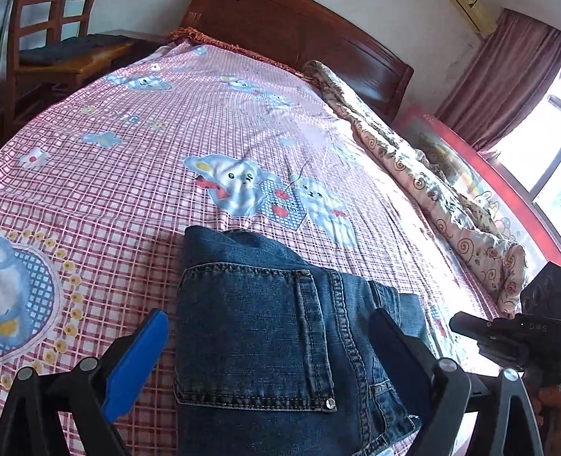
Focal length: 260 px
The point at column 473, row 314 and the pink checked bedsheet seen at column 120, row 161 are 76.8 cm apart.
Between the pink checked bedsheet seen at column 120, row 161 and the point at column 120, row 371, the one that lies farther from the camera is the pink checked bedsheet seen at column 120, row 161.
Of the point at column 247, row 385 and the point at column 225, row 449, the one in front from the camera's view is the point at column 225, row 449.
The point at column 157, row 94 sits 47.1 cm from the camera.
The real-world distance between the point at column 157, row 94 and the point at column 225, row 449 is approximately 60.8 cm.
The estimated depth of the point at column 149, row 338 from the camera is 8.7 cm.
